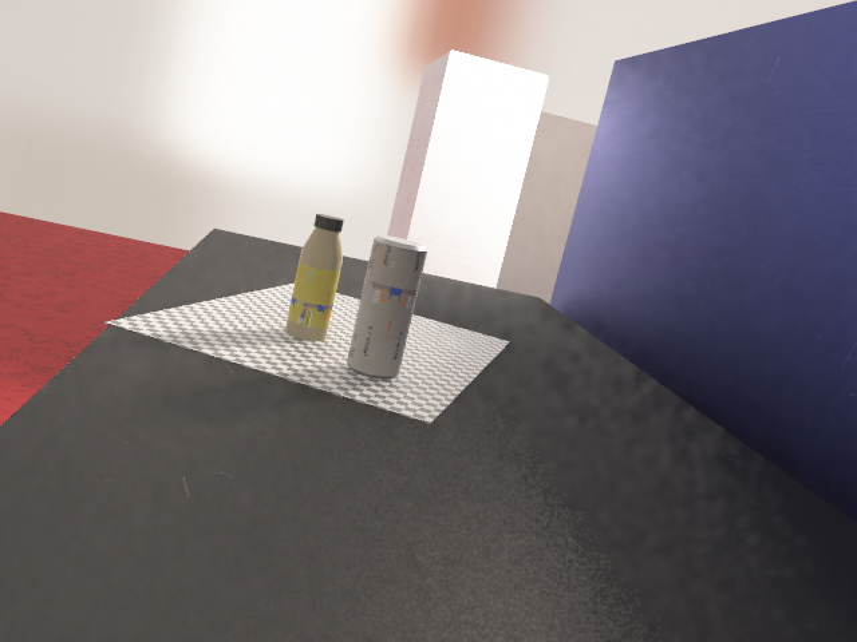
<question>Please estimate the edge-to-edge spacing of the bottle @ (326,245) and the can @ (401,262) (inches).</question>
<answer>2.8</answer>
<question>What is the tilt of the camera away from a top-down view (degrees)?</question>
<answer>79</answer>
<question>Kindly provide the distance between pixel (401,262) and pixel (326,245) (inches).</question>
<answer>5.0</answer>
